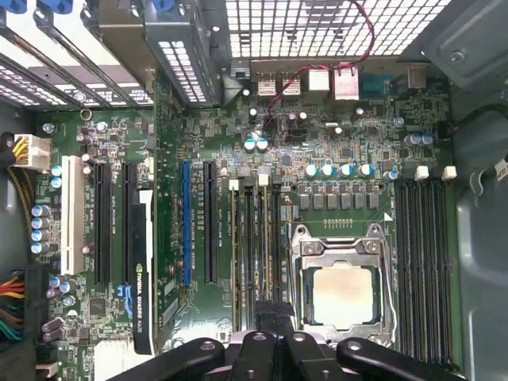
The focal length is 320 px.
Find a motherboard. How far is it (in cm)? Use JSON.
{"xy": [219, 210], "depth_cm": 23.7}
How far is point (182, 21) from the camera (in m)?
0.134
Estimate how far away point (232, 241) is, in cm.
23.4
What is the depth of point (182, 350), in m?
0.101
